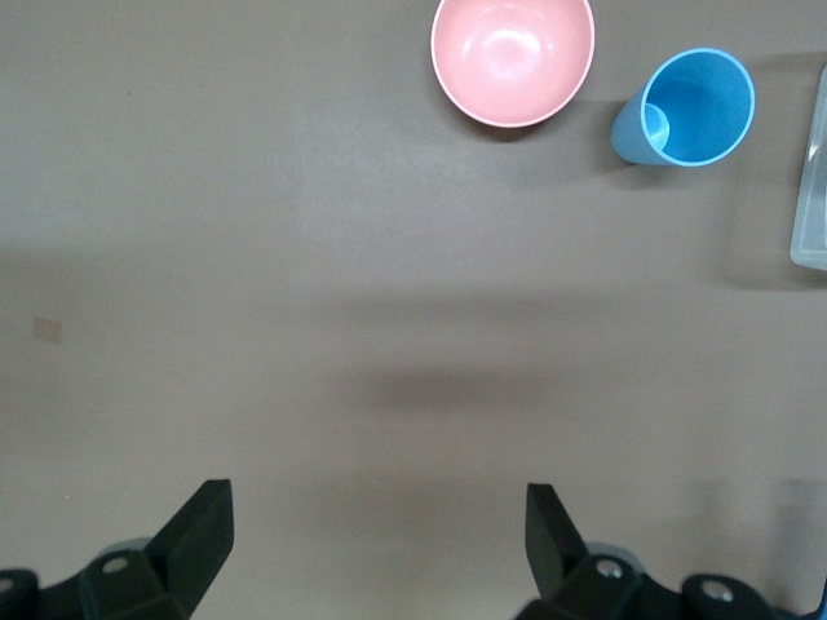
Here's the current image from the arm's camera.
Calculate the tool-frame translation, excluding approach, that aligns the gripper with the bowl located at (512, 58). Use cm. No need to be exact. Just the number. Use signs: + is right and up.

(10, 25)

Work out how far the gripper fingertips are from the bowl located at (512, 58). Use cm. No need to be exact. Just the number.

42

